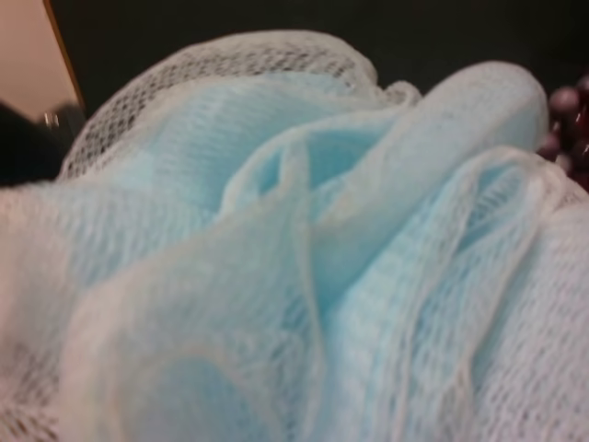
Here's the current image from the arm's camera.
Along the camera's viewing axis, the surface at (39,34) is 57 centimetres out.
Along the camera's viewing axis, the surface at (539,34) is 44 centimetres out.
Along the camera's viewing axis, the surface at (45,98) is 55 centimetres out.
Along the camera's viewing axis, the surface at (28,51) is 57 centimetres out.
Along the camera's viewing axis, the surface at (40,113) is 55 centimetres out.
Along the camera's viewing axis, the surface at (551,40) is 44 centimetres out.
